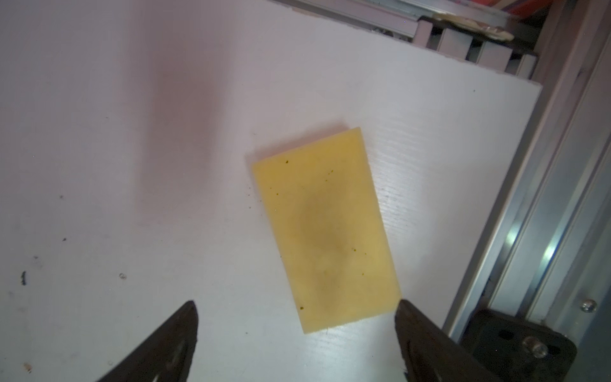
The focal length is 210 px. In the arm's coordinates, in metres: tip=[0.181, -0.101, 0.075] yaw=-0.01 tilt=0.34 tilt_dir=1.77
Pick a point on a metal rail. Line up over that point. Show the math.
Metal rail: pixel (528, 198)
Where the gripper would land: (296, 262)
Error right in the image ≈ 0.159 m
Error up in the image ≈ 0.039 m
Image right, in the arm's axes = (cos(yaw), sin(yaw)) = (cos(-0.01), sin(-0.01)) = (1.000, -0.010)
Image up, in the arm's axes = (-sin(yaw), cos(yaw)) = (0.010, 1.000)
Move = error right · image right + error up · image up = 0.159 · (1.000, -0.010) + 0.039 · (0.010, 1.000) = (0.159, 0.037) m
Goal = tip + move = (0.181, -0.101) + (0.159, 0.037) = (0.340, -0.064) m
Distance to move = √(0.159² + 0.037²) = 0.163 m
Lined up before the move (within 0.02 m)? 0.163 ≥ 0.02, so no
